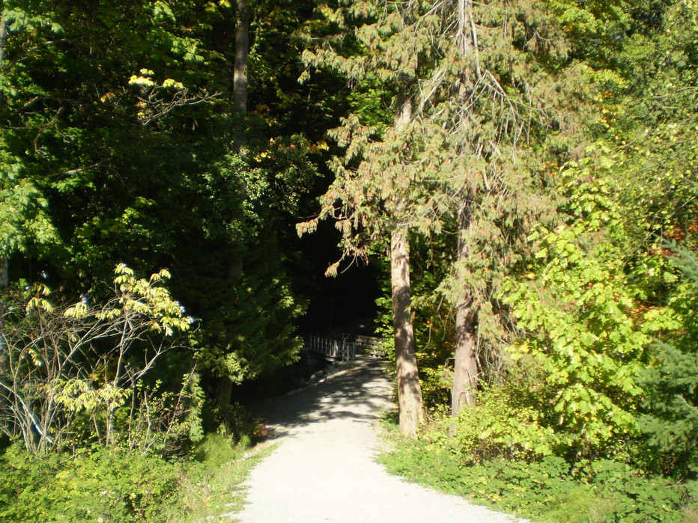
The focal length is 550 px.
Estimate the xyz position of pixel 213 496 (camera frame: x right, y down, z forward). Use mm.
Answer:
(-2109, 3666, 8504)

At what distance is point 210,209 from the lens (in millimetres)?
12202

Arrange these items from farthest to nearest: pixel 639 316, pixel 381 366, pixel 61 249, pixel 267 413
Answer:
pixel 381 366 → pixel 267 413 → pixel 61 249 → pixel 639 316

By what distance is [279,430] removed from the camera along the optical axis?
1476 cm

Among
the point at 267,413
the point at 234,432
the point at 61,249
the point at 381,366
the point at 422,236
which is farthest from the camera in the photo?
the point at 381,366

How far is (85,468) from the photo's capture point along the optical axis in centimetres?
649

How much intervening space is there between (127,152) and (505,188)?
7029 mm

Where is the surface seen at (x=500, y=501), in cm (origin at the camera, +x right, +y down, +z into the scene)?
(210, 334, 768)

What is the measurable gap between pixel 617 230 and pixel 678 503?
3.40 m

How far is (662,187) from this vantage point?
8.15 m

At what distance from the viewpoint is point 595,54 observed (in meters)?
17.3

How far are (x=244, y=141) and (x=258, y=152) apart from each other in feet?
2.21

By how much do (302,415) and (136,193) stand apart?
8.35 m

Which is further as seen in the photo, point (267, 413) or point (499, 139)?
point (267, 413)

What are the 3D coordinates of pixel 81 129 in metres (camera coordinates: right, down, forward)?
(-4.98, -2.45, 10.24)

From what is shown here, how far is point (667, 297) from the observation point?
725 centimetres

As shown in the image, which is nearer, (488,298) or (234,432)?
(488,298)

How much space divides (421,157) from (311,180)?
234 inches

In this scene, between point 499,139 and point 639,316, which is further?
point 499,139

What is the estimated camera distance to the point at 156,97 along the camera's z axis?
12.9 m

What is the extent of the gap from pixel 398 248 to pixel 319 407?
678 centimetres

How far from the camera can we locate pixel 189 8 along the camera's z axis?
14472 millimetres

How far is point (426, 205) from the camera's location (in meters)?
9.75
